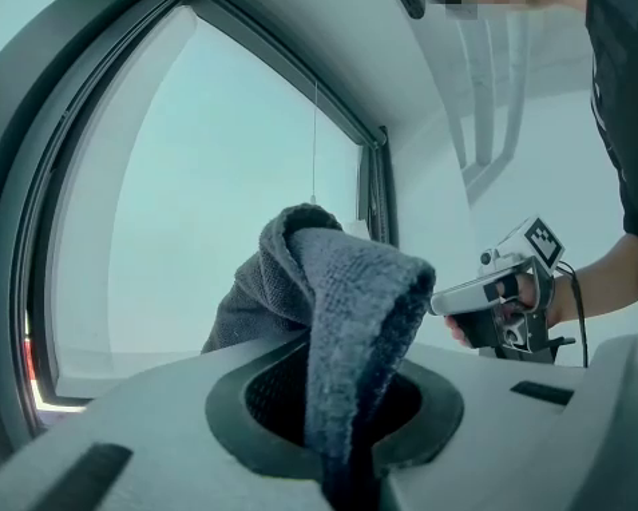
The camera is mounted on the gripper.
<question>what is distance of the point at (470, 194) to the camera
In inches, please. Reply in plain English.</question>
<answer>The point at (470, 194) has a depth from the camera of 22.6 inches.</answer>
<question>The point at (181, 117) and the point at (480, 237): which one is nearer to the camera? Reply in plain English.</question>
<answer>Between the point at (480, 237) and the point at (181, 117), the nearer to the camera turns out to be the point at (181, 117).</answer>
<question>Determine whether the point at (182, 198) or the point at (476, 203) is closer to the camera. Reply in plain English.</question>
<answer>Comparing the point at (182, 198) with the point at (476, 203), the nearer to the camera is the point at (182, 198).</answer>
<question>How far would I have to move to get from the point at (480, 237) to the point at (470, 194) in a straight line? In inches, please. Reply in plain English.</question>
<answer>A straight line from the point at (480, 237) to the point at (470, 194) would be 6.1 inches long.</answer>
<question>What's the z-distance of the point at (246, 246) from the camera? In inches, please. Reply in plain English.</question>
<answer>The depth of the point at (246, 246) is 16.8 inches.</answer>
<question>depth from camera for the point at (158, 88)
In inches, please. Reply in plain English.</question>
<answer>From the viewpoint of this photo, the point at (158, 88) is 9.6 inches away.</answer>
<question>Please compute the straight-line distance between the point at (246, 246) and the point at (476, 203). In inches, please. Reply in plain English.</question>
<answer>Between the point at (246, 246) and the point at (476, 203), the distance is 28.3 inches.</answer>
